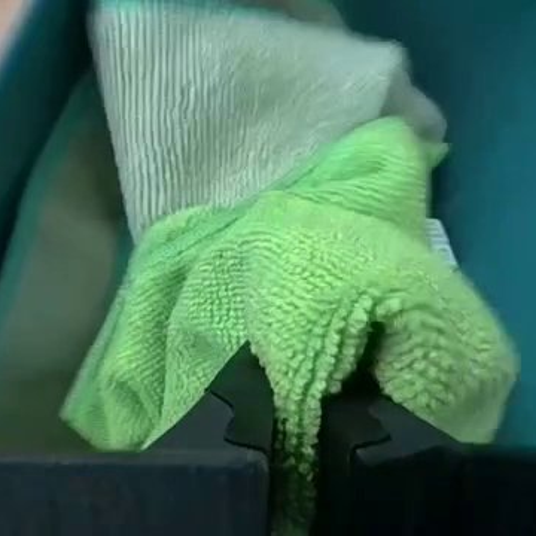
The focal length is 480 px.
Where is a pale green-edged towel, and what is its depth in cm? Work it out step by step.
Pixel: (240, 87)
Edge pixels: (109, 123), (368, 39)
Apparent span = √((368 − 109)² + (123 − 39)²) = 272 px
Physical span ≈ 9.9 cm
Depth = focal length × physical span / apparent span = 480 × 9.9 / 272 = 17.5 cm
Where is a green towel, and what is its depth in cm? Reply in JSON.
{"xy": [276, 273], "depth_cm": 9.3}
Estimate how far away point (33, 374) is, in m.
0.19
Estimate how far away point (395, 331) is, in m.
0.08
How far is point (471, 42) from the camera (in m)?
0.18
